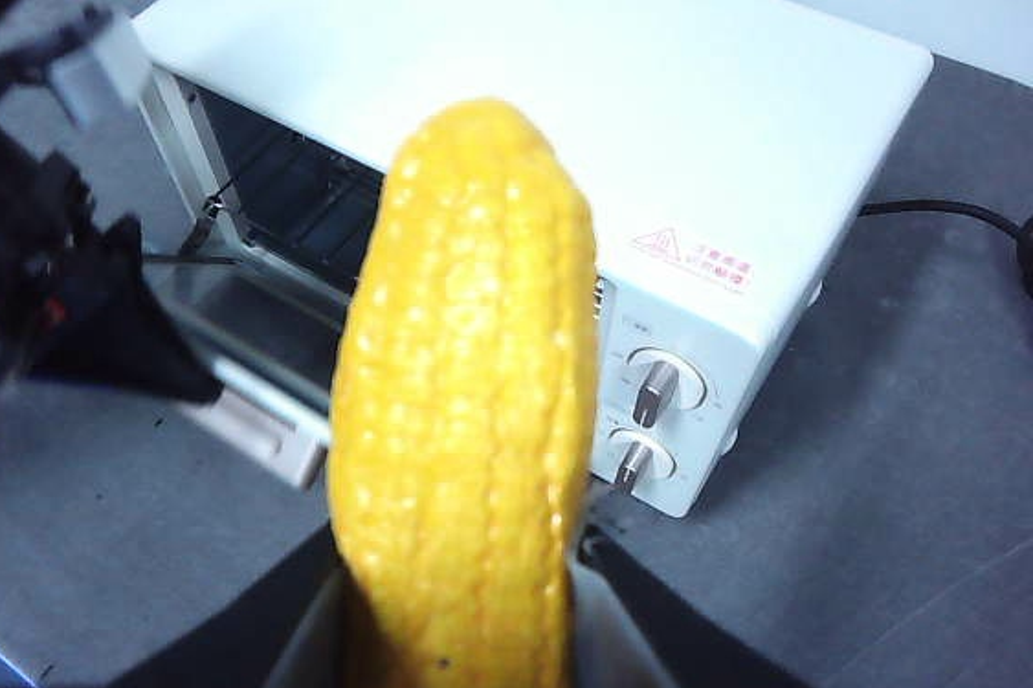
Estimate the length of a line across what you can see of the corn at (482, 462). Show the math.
True size ~ 3.4 cm
Edges: (330, 454), (587, 468)
Apparent size = sqrt((587 - 330)**2 + (468 - 454)**2) = 257 px
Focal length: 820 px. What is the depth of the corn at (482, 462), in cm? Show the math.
Distance = focal length * true size / apparent size = 820 * 3.4 / 257 = 10.8 cm
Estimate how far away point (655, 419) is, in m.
0.366
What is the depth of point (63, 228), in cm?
36.3
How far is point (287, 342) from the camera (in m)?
0.575
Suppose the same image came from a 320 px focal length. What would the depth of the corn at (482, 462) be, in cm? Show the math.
Distance = focal length * true size / apparent size = 320 * 3.4 / 257 = 4.2 cm
